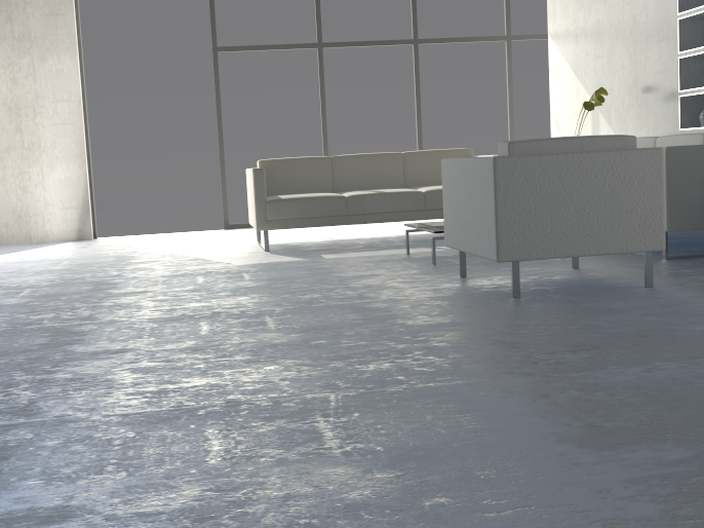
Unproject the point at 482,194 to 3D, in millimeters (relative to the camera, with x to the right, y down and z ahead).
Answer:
(560, -297, 3924)

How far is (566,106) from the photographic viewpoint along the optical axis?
7923 millimetres

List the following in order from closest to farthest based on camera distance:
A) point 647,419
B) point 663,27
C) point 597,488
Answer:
point 597,488 → point 647,419 → point 663,27

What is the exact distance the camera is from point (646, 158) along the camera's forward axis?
387cm

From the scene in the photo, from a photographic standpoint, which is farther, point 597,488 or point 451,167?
point 451,167

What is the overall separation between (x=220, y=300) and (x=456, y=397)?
207 centimetres

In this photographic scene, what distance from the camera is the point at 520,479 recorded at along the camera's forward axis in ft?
5.67

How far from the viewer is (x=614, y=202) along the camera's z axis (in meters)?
3.87

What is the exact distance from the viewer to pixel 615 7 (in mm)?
6928

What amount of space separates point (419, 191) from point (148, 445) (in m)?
4.74

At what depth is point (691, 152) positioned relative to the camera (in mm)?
4759

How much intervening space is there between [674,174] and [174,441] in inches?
138

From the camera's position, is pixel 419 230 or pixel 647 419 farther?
pixel 419 230

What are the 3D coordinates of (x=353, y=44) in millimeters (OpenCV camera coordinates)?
(14, -2154, 8932)

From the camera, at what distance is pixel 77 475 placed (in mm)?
1859

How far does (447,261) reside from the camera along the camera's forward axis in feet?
17.3

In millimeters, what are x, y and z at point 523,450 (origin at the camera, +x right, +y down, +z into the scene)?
(353, 383, 1894)

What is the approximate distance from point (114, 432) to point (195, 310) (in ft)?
5.91

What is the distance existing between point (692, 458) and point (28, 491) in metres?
1.30

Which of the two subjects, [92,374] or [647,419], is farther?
[92,374]

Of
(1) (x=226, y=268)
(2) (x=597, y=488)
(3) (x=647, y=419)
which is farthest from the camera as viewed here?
(1) (x=226, y=268)

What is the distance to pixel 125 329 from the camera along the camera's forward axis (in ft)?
11.7

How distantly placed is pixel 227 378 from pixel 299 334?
2.16 ft
